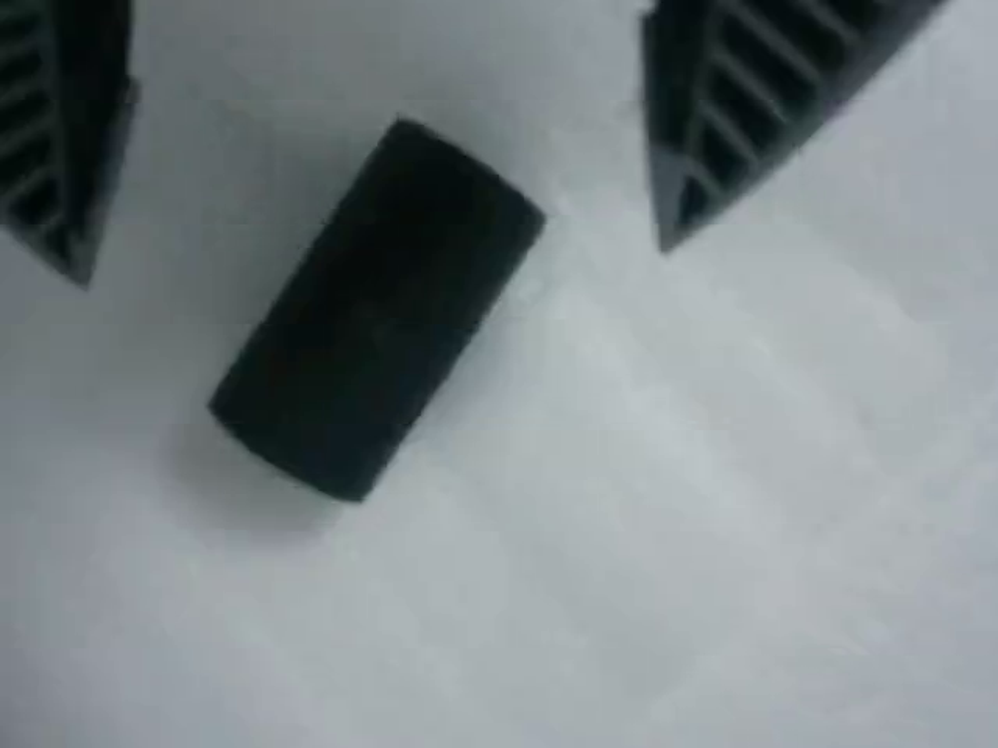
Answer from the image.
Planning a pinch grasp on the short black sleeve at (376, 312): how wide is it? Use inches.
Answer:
1.4 in.
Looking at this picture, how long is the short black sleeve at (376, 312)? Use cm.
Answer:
6.8 cm.
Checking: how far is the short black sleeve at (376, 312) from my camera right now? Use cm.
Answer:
13.1 cm.
